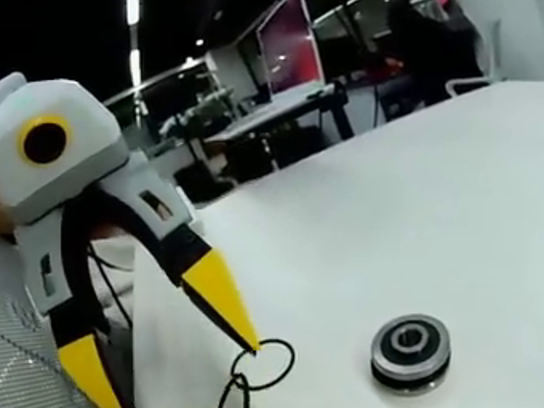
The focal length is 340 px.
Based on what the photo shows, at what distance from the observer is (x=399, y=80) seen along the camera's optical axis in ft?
6.095

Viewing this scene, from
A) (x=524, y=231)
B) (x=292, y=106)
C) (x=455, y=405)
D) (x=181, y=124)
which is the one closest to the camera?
(x=455, y=405)

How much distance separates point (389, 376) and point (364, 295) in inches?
3.45

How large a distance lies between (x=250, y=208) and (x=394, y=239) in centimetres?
26.4

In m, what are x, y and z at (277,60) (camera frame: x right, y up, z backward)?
(0.020, 0.382, -0.839)

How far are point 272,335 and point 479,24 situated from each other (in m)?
2.369

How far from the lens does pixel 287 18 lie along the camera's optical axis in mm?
711

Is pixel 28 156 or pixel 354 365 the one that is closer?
pixel 28 156

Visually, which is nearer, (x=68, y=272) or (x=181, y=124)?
(x=68, y=272)

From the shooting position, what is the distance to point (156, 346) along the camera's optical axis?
9.93 inches

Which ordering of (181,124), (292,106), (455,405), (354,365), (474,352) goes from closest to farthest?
(455,405) < (474,352) < (354,365) < (292,106) < (181,124)

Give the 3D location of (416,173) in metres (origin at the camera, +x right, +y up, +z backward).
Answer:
(0.181, 0.043, -0.397)

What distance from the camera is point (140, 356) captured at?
24.6 cm

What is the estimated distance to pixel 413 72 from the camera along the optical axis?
72.87 inches

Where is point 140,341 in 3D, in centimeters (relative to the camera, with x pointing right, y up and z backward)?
(-11.8, -12.1, -26.7)

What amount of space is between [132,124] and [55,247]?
4806mm

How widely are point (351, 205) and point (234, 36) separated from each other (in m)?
5.177

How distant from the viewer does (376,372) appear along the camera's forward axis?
149 millimetres

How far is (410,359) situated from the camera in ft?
0.451

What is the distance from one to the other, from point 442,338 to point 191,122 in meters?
3.652

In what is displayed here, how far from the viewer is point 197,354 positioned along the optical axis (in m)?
0.225

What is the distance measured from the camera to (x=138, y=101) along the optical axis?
14.583 ft

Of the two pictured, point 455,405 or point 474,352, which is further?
point 474,352
